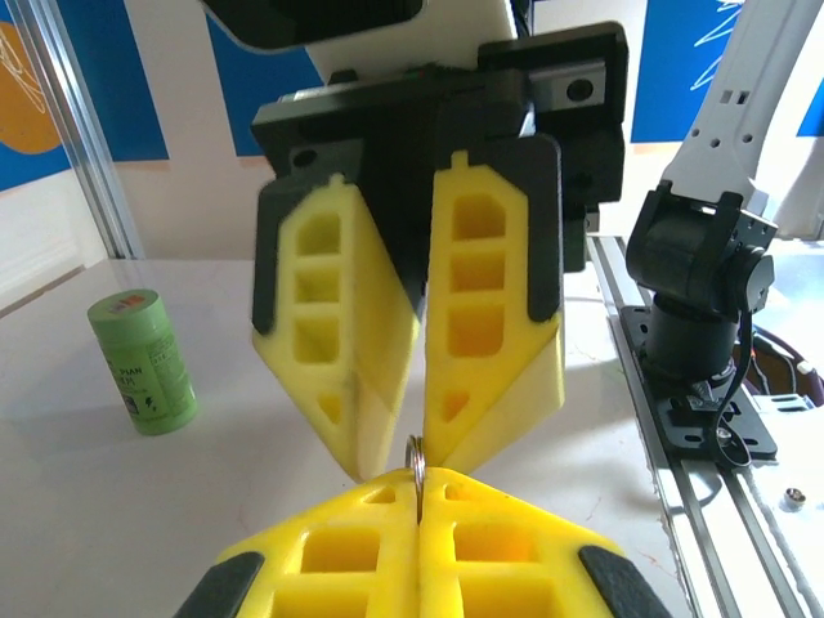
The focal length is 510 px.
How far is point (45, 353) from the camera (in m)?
0.527
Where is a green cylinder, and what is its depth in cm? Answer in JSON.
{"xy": [130, 322], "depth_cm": 35.6}
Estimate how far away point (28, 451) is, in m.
0.393
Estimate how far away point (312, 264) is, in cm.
11.0
